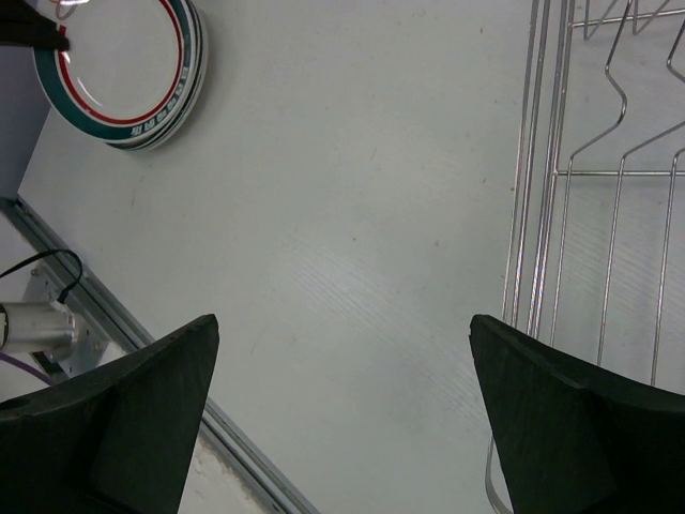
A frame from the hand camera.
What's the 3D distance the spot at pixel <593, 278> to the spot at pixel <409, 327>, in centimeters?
Straight line: 14.4 cm.
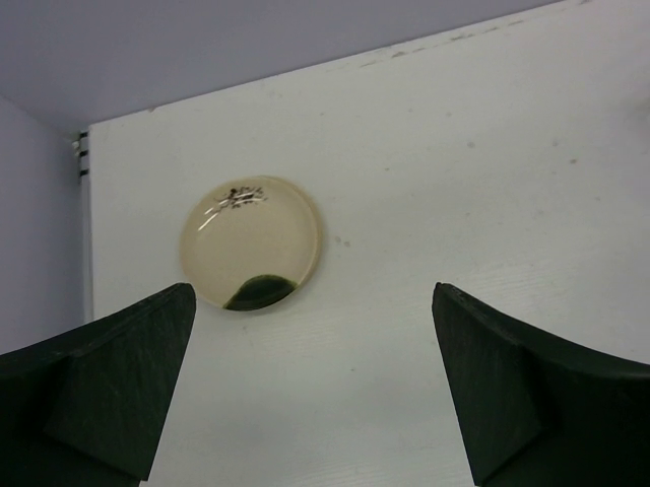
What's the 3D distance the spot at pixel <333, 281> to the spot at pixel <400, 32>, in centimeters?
Straight line: 31.3 cm.
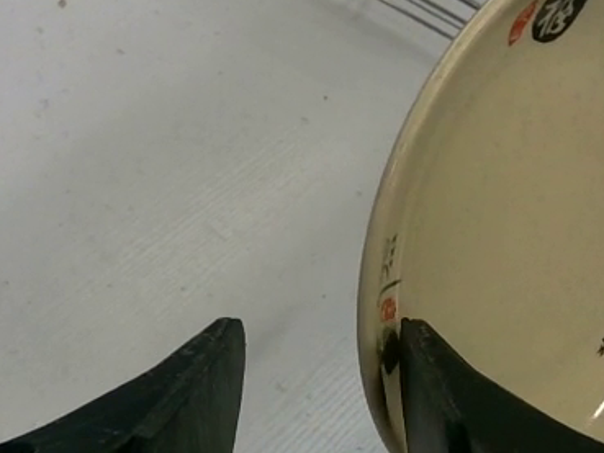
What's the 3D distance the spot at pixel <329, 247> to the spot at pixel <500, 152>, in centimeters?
Straight line: 28.2 cm.
